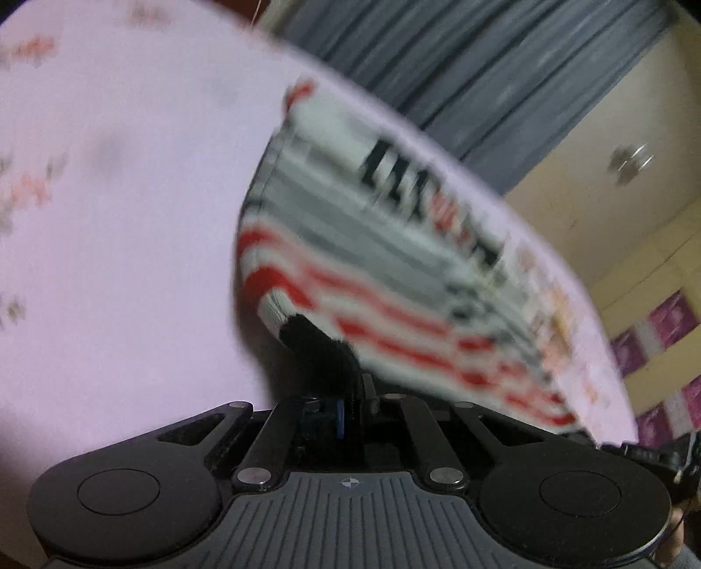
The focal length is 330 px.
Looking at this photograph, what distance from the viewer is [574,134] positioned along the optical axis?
160.5cm

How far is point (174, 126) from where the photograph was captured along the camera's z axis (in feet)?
0.618

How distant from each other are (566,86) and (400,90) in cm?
99.8

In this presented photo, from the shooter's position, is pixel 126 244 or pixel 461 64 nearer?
pixel 126 244

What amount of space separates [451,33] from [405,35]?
24.8 cm

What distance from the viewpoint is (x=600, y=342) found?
797 mm

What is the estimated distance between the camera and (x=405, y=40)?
1.251 metres

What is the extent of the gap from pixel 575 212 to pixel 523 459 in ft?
8.916

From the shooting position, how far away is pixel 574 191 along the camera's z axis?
1935 mm

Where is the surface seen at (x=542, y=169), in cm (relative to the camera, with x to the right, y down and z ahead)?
(126.7, -91.1, 181.6)

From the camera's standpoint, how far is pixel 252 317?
0.508 ft

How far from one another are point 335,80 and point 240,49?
23.6 cm

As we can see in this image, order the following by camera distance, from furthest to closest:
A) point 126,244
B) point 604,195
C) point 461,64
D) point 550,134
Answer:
point 604,195
point 550,134
point 461,64
point 126,244

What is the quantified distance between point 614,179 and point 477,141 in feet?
4.461

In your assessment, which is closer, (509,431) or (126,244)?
(509,431)

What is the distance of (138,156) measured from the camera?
6.28 inches

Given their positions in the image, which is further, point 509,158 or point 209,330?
point 509,158

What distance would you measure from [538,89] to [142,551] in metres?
2.069

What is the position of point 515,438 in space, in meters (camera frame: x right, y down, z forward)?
(0.044, 0.036, 0.077)

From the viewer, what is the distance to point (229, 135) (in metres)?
0.220

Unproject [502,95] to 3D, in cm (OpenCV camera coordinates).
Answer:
(80.1, -112.4, 137.0)

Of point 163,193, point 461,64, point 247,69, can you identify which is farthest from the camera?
point 461,64

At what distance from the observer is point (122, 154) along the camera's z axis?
15.2cm
